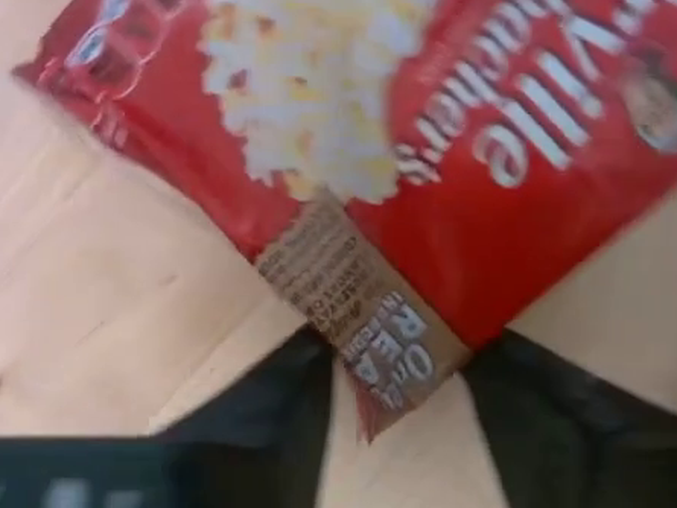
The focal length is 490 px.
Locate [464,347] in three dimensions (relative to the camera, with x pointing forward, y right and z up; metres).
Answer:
(0.076, 0.020, -0.015)

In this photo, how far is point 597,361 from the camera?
0.093m

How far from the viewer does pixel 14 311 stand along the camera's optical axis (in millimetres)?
104

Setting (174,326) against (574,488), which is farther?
(174,326)

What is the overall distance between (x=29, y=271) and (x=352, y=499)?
81 millimetres

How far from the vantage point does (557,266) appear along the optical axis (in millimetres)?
72

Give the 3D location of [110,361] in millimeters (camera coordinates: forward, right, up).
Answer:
(103, -47, -22)

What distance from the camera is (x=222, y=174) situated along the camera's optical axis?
7.6cm

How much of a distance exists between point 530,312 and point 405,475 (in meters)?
0.042

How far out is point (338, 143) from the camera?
0.241 feet

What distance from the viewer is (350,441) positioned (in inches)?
3.96

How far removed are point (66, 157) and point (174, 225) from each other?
2.5 cm

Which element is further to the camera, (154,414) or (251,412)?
(154,414)

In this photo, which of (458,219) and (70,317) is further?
(70,317)

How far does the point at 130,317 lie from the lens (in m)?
0.102

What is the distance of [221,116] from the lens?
0.075 m

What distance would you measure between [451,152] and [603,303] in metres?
0.047

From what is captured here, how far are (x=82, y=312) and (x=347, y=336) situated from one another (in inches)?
2.33

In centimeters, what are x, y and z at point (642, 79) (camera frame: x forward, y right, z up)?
(6.6, 4.2, 2.4)

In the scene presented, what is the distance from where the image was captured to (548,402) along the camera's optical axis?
0.068 meters

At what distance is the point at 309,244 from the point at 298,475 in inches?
1.33
